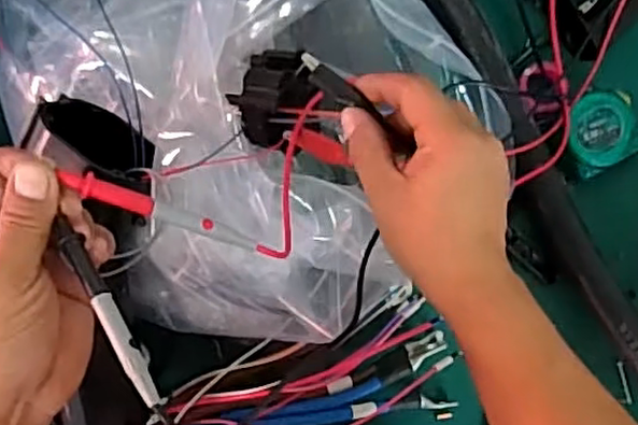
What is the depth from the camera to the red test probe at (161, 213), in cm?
35.7
